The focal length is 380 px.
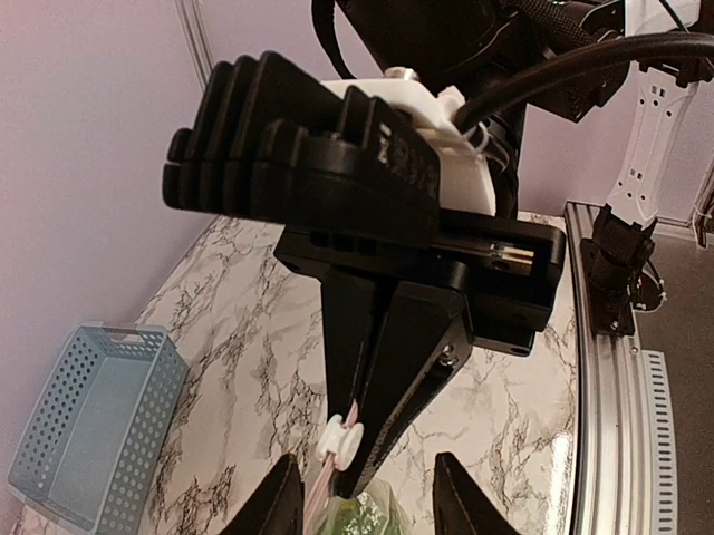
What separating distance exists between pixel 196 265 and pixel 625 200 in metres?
0.709

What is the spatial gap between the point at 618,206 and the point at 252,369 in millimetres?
530

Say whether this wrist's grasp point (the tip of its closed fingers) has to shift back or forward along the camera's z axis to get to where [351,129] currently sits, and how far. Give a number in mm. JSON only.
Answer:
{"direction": "back", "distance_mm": 37}

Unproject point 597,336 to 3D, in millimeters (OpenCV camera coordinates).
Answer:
(323, 85, 448)

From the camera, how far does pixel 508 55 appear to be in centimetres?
13.8

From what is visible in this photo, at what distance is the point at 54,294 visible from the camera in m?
0.443

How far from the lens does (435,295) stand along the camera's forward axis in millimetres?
107

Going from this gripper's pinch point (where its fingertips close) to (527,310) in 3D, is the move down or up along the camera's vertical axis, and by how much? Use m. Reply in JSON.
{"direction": "up", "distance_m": 0.041}

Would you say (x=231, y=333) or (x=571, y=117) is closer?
(x=571, y=117)

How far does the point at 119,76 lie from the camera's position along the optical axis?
49.1 centimetres

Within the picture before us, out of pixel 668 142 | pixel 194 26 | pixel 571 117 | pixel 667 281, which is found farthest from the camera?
pixel 194 26

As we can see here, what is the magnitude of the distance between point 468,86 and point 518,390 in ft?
1.266

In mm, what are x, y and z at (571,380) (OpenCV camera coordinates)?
(262, 134, 414)

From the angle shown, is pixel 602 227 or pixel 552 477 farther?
pixel 602 227

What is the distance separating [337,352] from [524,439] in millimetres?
359

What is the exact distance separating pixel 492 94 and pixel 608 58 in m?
0.025

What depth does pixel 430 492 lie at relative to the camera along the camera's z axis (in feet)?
1.158

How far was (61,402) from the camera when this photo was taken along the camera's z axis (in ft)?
1.397

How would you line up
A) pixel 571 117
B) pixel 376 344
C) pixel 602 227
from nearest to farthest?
pixel 376 344
pixel 571 117
pixel 602 227

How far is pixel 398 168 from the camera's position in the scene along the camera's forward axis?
6.3 cm

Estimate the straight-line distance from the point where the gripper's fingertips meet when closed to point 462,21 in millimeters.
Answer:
149

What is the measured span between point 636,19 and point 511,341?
19.9 cm

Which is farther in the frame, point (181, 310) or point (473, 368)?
point (181, 310)

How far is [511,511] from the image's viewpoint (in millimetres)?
321

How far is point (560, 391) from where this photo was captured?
1.334ft

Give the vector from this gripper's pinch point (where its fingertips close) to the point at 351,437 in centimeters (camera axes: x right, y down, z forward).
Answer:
(-0.5, -0.3, 1.7)

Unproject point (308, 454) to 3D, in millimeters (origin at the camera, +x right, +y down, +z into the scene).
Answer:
(-64, 208, 401)
